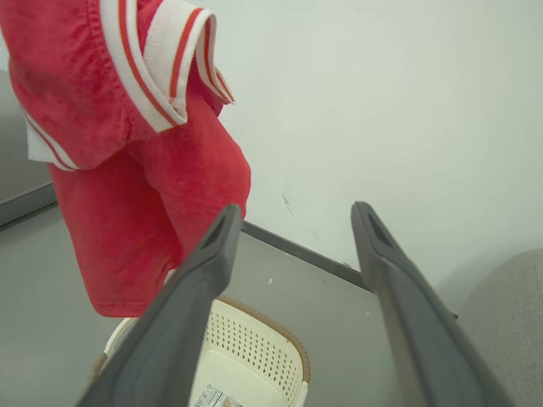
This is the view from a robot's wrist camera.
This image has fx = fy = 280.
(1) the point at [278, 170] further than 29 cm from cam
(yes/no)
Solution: yes
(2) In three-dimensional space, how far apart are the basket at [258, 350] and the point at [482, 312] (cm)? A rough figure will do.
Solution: around 36 cm
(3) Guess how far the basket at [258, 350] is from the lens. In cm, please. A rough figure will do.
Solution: around 50 cm
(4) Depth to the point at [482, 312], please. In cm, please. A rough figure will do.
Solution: around 37 cm
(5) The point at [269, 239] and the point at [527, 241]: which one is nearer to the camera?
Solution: the point at [527, 241]
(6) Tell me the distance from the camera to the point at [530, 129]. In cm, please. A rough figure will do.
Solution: around 37 cm
